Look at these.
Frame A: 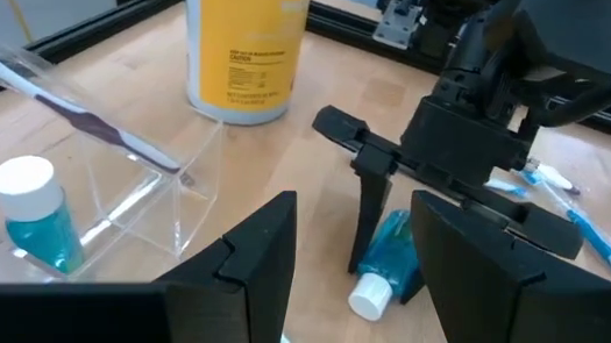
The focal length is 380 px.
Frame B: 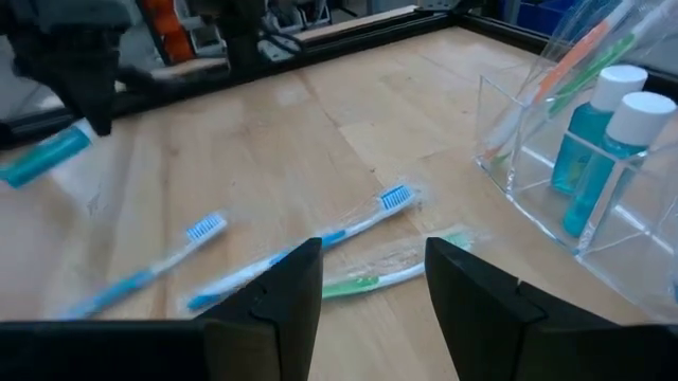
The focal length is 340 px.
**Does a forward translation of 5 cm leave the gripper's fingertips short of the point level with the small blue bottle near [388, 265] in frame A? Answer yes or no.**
Yes

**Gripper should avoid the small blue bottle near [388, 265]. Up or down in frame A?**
up

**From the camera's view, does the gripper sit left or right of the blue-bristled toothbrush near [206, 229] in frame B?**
right

